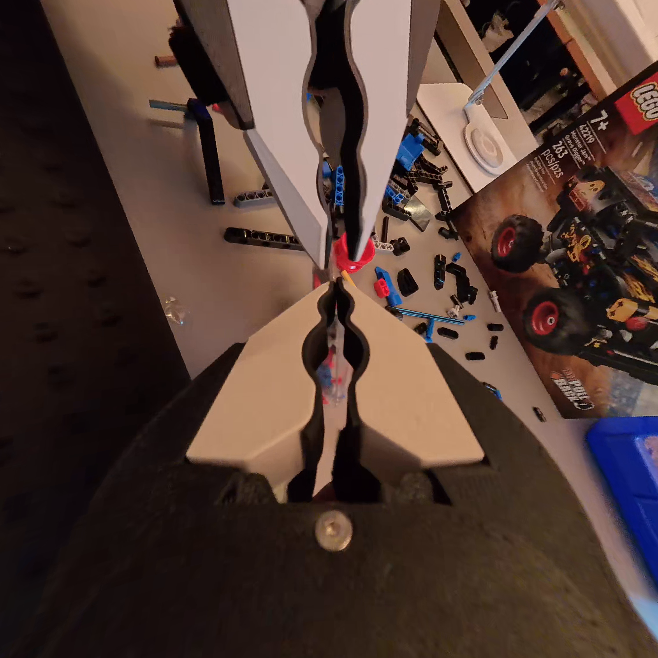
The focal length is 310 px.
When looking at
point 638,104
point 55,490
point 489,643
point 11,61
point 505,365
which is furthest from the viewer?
point 505,365

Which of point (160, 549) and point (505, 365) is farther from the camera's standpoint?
point (505, 365)

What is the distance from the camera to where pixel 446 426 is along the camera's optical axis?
7.1cm

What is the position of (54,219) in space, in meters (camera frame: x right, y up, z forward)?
(-0.135, 0.055, 0.156)

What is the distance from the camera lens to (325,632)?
0.042 metres

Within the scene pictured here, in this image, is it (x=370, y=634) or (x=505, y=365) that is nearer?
(x=370, y=634)

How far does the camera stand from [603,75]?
124.3 centimetres

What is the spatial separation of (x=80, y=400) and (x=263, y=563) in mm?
137

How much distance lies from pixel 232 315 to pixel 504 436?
172 mm

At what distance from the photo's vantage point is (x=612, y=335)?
10.85 inches

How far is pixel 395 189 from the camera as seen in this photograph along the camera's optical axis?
1.003ft

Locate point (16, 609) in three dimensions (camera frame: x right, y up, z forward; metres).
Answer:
(-0.110, -0.099, 0.121)

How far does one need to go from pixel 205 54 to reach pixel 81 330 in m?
0.128

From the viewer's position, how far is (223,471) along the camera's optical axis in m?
0.064

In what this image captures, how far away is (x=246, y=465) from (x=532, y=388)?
35.7 cm

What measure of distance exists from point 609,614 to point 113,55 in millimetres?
342

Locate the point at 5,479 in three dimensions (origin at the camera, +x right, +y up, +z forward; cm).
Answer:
(-12.3, -5.7, 12.7)

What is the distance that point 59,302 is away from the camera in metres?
0.148

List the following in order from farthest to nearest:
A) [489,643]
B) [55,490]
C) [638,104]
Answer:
[638,104] → [55,490] → [489,643]

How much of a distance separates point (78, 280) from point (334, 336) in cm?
14.0

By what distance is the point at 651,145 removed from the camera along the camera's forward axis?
212mm

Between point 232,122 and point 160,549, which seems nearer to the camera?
point 160,549

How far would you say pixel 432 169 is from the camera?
0.348 metres
